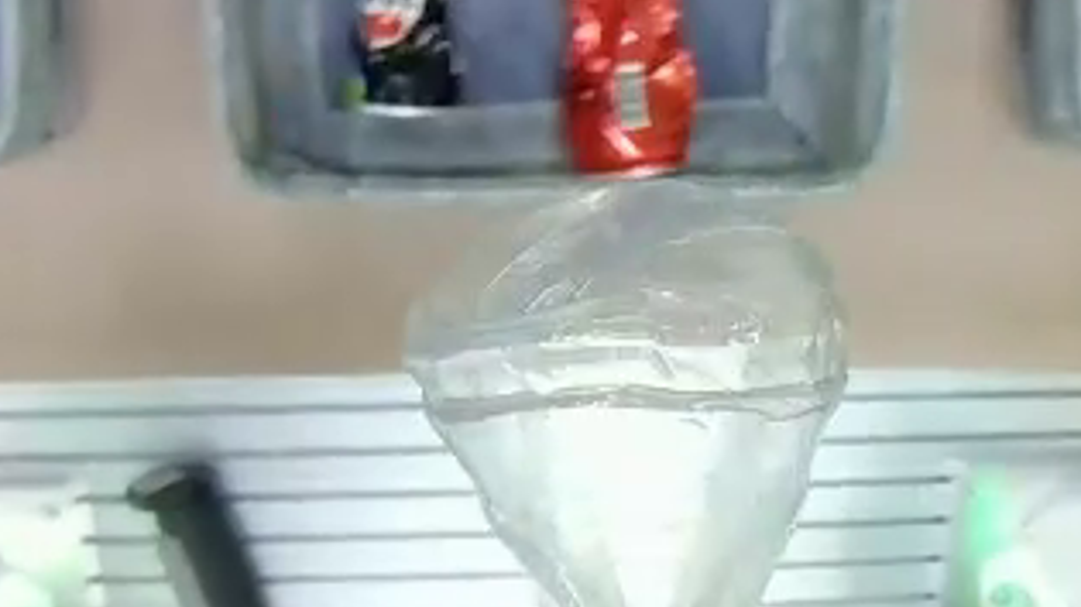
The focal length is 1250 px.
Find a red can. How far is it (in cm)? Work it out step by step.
Pixel: (629, 66)
Endpoints: (567, 33), (684, 28)
Size in the image = √((684 − 567)² + (33 − 28)²) = 117 px
True size ≈ 5.0 cm
Depth = focal length × true size ÷ size in the image = 1250 × 5.0 ÷ 117 = 53.4 cm
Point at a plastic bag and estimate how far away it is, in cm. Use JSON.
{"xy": [615, 454], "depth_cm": 13.6}
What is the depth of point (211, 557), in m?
0.76
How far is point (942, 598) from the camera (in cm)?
84.9
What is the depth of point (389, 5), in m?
0.51
